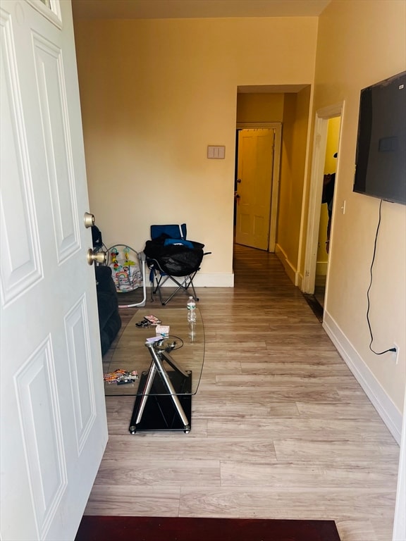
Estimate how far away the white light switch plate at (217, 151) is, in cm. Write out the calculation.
Edges: (206, 152), (225, 152)
Physical size ≈ 20.4 cm
Size in pixels = 225 − 206 = 19 px
Focal length ≈ 390 px
Distance = focal length × physical size ÷ size in pixels = 390 × 20.4 ÷ 19 = 418.7 cm
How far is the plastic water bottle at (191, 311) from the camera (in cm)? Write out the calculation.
Edges: (191, 295), (191, 322)
Physical size ≈ 19.8 cm
Size in pixels = 322 − 295 = 27 px
Distance = focal length × physical size ÷ size in pixels = 390 × 19.8 ÷ 27 = 286.0 cm
